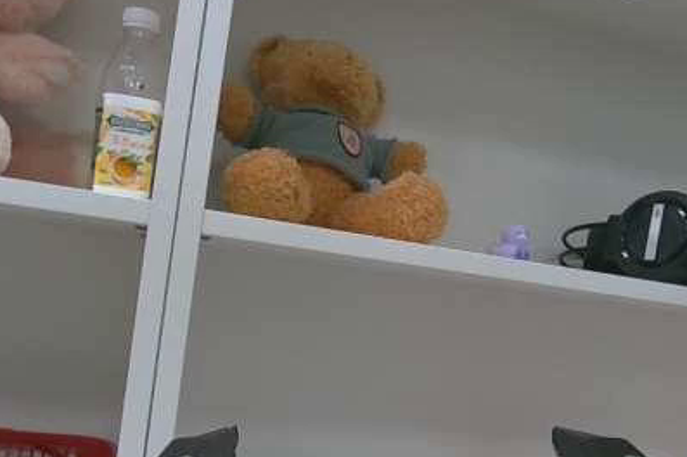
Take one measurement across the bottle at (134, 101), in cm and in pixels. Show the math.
Real size ≈ 4.4 cm
Edge pixels: (101, 97), (161, 105)
Apparent size = √((161 - 101)² + (105 - 97)²) = 61 px
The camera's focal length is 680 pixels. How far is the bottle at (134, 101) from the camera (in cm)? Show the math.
Distance = focal length × real size / apparent size = 680 × 4.4 / 61 = 49.0 cm
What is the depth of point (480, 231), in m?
0.828
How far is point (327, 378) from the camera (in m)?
0.776
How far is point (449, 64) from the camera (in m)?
0.806
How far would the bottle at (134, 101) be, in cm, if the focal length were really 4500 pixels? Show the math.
Distance = focal length × real size / apparent size = 4500 × 4.4 / 61 = 324.6 cm
